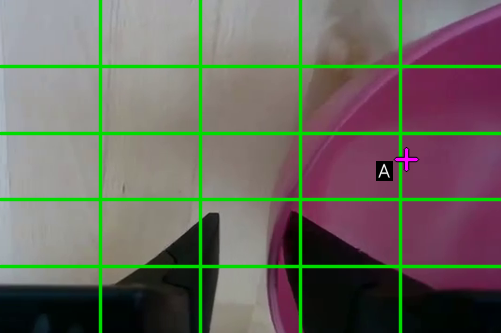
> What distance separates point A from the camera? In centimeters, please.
It's 14.8 cm away.
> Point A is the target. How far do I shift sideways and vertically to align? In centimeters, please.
Correction is 8.1 cm right and 1.0 cm up.
